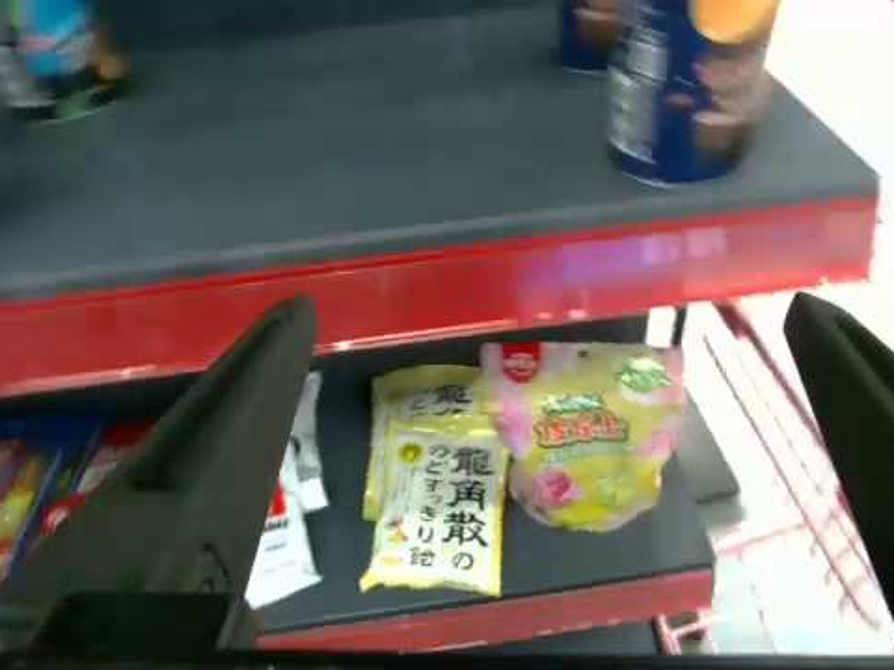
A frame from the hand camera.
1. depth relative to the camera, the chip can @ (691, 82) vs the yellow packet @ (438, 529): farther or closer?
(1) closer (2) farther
1
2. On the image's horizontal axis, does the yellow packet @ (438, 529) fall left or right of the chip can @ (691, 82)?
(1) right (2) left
2
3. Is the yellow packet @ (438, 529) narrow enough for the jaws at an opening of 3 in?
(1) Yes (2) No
2
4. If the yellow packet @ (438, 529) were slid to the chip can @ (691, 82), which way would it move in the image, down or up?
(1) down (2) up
2
